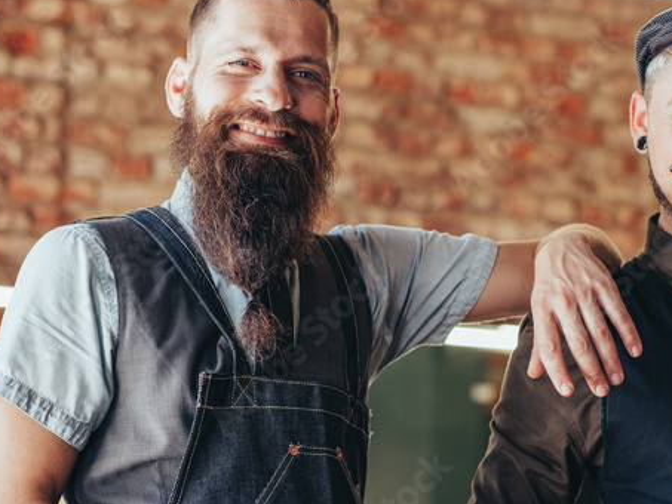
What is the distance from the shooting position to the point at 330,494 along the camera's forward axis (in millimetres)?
1683

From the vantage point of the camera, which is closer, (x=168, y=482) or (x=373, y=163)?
(x=168, y=482)

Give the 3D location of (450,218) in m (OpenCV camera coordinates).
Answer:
(0.52, -0.15, 5.71)

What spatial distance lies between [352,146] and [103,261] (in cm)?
399

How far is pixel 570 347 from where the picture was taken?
1.78m

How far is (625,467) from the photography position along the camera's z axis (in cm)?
181

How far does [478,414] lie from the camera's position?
5728mm

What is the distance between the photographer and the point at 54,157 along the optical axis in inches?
210

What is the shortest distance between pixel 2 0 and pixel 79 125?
0.61 m

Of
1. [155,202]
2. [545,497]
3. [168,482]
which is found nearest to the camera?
[168,482]

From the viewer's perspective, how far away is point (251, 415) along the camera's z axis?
1.67m

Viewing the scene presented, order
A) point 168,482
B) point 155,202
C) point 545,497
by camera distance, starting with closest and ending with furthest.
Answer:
point 168,482, point 545,497, point 155,202

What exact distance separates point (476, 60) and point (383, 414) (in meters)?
1.70

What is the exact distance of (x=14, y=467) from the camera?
5.18 feet

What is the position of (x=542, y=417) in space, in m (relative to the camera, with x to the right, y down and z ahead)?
(0.32, 0.25, 1.91)

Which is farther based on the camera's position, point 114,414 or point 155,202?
point 155,202

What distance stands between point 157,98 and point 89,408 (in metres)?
3.99

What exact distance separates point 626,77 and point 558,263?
4334mm

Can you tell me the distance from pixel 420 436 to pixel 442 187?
1.13m

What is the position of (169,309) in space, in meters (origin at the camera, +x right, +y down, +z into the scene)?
(-0.22, 0.08, 1.72)

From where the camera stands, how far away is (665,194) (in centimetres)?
194

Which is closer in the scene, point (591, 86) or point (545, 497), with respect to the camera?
point (545, 497)

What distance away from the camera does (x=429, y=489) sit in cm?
559
